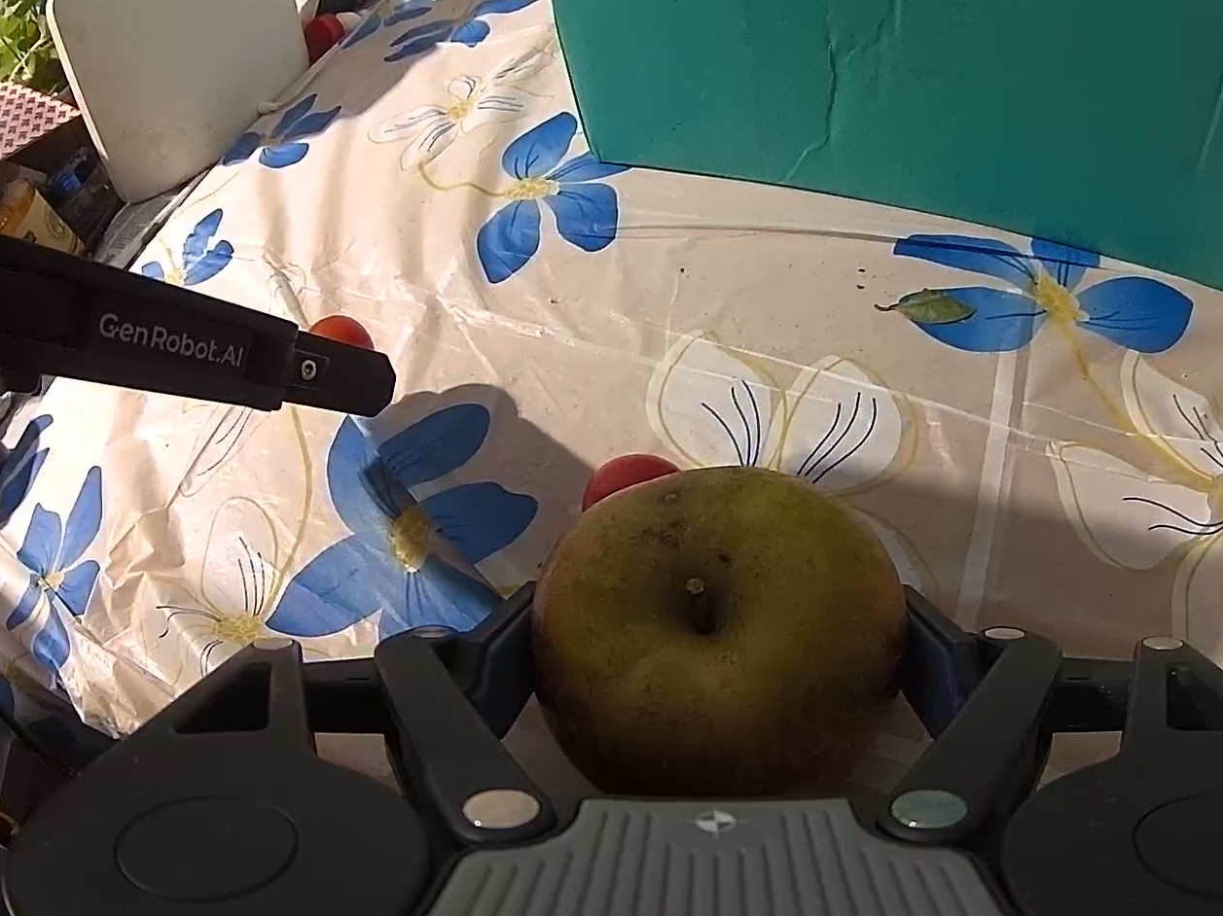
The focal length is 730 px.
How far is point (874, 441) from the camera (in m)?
0.195
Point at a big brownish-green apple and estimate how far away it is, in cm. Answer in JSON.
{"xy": [720, 621], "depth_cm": 10.3}
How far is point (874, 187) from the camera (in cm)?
24.6
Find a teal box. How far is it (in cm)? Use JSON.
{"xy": [1083, 52], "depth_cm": 17.0}
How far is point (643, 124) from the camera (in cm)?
26.2
